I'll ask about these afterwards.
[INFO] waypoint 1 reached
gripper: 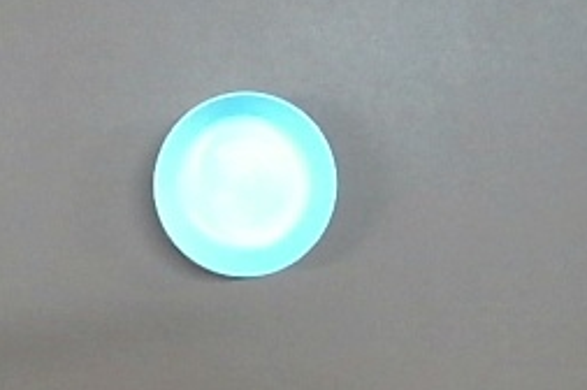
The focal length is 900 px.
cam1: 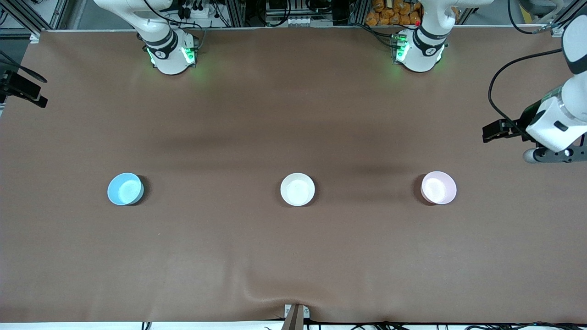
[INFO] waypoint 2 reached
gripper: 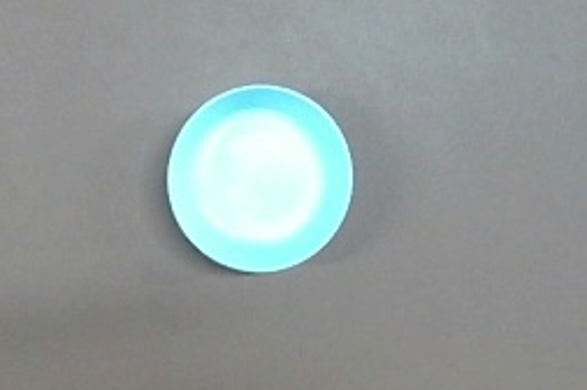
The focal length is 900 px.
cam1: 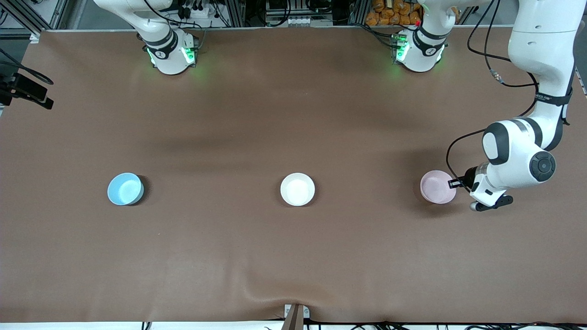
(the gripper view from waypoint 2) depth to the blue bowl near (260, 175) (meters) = 0.614
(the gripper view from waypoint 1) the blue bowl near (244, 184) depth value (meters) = 0.622
